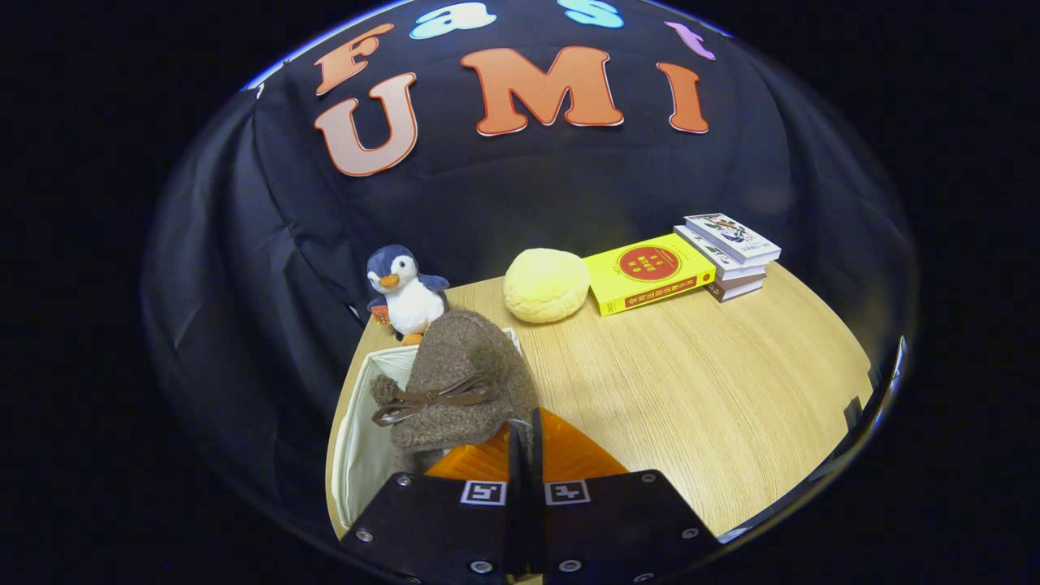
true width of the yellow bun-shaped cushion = 14.8 centimetres.
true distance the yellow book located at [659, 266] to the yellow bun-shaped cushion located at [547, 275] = 24.3 centimetres.
